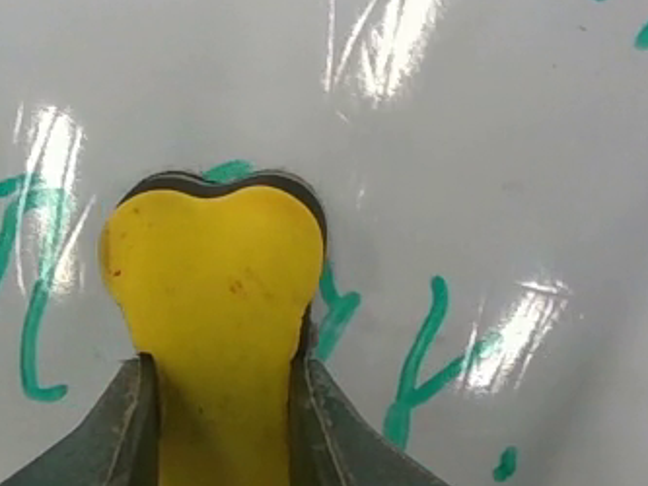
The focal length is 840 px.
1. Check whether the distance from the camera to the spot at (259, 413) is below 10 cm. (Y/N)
N
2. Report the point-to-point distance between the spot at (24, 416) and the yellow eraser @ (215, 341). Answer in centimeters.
4.6
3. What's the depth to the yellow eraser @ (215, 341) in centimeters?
14.4
